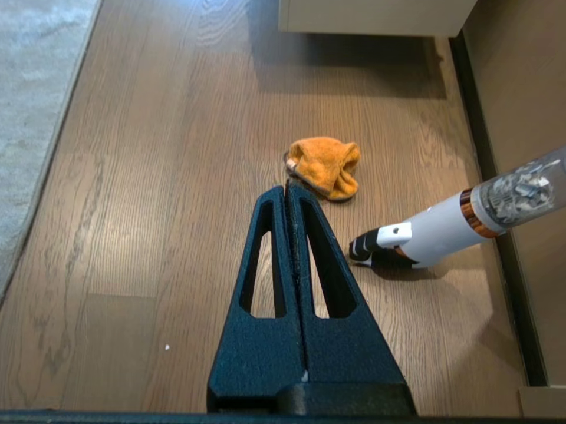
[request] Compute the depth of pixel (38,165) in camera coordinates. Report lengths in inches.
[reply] 29.7 inches
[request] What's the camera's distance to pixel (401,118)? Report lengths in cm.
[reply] 88.7 centimeters
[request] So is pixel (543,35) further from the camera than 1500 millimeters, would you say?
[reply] nope
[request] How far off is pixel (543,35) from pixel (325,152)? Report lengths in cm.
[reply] 41.4 centimeters
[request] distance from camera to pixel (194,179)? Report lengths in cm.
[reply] 77.4 centimeters
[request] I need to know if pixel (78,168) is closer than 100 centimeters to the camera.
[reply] yep
